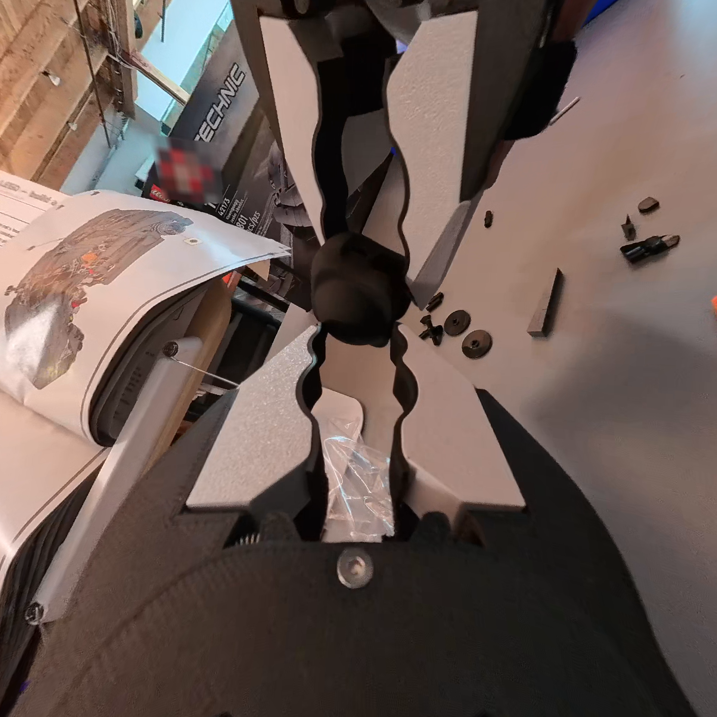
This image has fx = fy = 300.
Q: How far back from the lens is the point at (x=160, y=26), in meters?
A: About 4.753 meters.
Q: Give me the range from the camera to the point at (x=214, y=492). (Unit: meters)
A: That's 0.064 meters.
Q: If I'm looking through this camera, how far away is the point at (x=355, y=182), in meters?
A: That's 0.147 meters.
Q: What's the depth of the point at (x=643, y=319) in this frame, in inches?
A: 6.4 inches or so.
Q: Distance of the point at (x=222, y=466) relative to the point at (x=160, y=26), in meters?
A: I get 7.704 meters.
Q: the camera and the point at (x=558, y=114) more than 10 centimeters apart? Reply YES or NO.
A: YES
